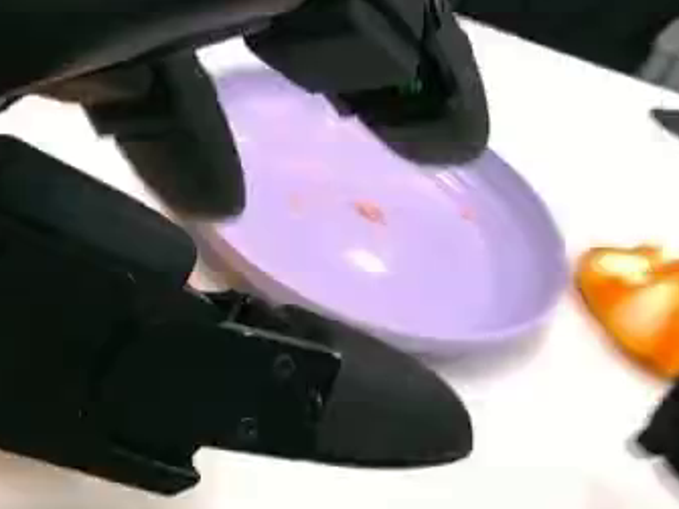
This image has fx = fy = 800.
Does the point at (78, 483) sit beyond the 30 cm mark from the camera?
No
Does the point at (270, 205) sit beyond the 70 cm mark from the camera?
No
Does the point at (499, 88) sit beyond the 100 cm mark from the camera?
No
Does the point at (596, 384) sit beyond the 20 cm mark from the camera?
Yes
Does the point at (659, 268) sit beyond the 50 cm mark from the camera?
No
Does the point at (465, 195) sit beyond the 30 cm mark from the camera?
Yes
